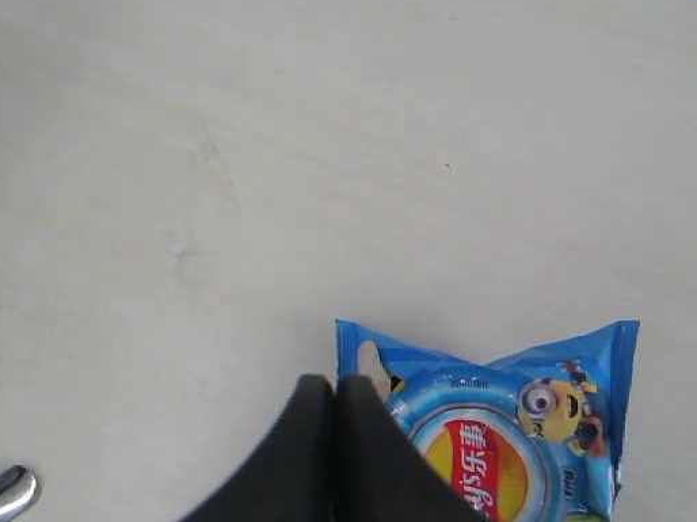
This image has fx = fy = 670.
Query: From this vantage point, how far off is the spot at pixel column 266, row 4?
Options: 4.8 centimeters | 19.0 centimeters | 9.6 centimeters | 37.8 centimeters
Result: 37.8 centimeters
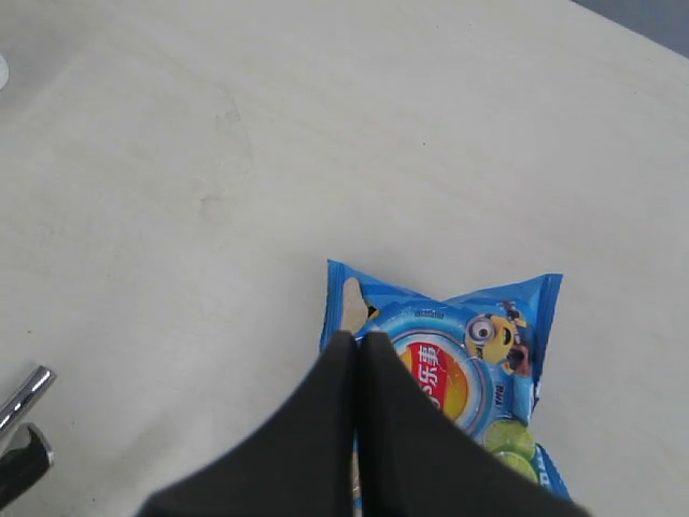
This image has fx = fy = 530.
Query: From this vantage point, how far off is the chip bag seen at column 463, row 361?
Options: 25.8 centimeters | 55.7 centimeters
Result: 25.8 centimeters
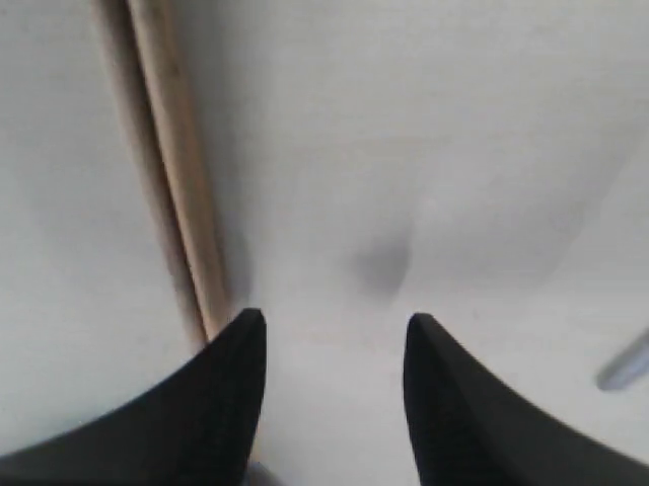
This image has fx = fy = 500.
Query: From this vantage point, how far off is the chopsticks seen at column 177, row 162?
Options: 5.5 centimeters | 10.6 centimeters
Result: 10.6 centimeters
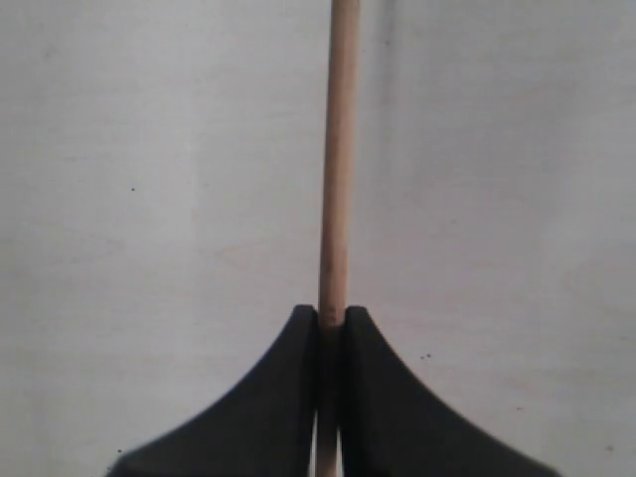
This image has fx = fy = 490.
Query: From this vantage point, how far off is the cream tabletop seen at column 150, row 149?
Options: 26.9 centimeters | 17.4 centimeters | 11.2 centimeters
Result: 17.4 centimeters
